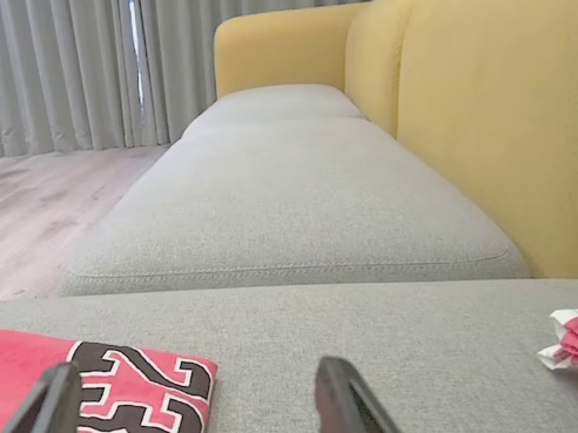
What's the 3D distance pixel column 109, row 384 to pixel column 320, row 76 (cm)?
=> 261.2 cm
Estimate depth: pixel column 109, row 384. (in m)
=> 0.264 m
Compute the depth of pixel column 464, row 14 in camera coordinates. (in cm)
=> 108.4 cm
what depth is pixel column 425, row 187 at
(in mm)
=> 852 mm
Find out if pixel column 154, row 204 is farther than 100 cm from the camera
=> No
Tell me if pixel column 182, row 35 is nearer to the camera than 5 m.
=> Yes
